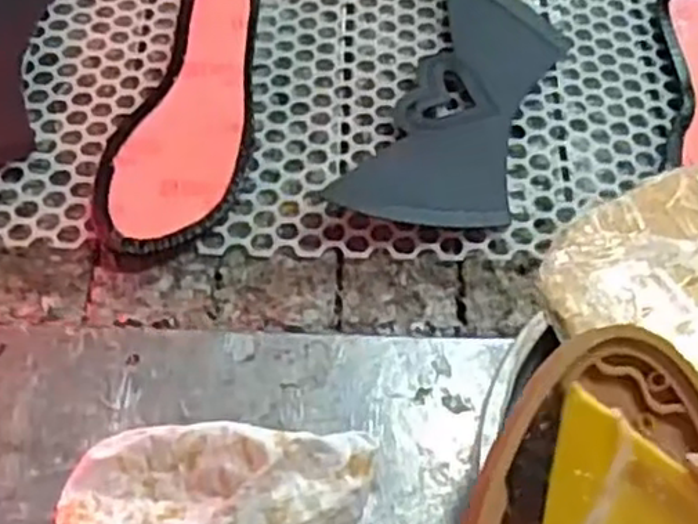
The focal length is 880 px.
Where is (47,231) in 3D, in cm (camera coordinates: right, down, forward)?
(-16.4, -1.7, 48.5)

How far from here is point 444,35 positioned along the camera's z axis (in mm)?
574

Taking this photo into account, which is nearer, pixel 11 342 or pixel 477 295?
pixel 11 342

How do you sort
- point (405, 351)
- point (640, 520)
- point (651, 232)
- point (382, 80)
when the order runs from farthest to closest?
point (382, 80)
point (405, 351)
point (651, 232)
point (640, 520)

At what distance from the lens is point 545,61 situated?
0.565 meters

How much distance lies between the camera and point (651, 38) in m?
0.581

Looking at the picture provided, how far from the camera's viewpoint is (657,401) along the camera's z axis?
0.239 metres

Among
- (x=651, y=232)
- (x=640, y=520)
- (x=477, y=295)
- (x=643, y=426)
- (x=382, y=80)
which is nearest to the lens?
(x=640, y=520)

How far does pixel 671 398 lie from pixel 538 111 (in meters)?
0.331

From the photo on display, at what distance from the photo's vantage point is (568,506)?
0.674 feet

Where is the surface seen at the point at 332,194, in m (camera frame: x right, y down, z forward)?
(-0.009, -0.039, 0.505)

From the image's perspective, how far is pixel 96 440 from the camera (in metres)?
0.399

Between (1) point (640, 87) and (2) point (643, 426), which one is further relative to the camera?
(1) point (640, 87)

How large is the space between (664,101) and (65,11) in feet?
1.262

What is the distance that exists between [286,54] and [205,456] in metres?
0.282

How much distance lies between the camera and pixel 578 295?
1.219ft

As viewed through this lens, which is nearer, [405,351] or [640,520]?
[640,520]

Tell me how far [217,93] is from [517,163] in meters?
0.183

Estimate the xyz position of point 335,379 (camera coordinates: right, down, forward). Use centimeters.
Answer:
(-0.7, 5.6, 42.2)

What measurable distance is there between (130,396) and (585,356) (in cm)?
24.9

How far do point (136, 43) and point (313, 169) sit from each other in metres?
0.148

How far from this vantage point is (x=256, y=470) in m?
0.372

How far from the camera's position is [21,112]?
521 mm
